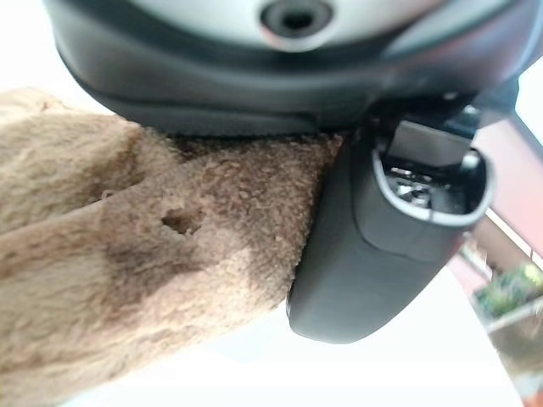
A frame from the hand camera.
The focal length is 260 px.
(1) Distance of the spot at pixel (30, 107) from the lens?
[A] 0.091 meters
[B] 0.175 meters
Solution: [A]
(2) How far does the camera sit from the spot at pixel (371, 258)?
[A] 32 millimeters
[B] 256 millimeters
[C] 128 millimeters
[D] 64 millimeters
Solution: [D]
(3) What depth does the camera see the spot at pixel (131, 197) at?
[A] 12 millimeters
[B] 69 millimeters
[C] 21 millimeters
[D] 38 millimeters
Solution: [B]
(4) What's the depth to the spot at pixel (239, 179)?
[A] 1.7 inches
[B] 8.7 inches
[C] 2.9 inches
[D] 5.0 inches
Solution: [C]
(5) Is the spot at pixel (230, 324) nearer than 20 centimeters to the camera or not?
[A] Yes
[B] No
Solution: [A]
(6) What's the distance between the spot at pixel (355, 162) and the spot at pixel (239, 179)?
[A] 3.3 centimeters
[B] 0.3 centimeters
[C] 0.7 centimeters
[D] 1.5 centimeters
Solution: [A]
